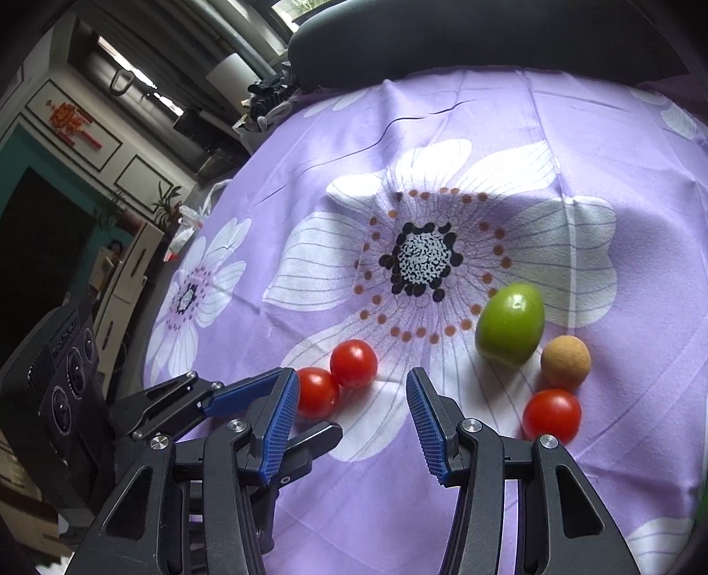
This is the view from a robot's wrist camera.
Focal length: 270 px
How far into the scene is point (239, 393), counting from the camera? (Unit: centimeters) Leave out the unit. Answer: 14.6
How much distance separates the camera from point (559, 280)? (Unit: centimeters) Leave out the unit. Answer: 11.0
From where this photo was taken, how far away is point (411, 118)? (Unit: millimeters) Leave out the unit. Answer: 230
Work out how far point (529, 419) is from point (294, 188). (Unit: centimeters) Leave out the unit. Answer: 28.7
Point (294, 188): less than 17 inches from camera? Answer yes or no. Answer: Yes
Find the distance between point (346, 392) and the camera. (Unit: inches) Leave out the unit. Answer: 6.2
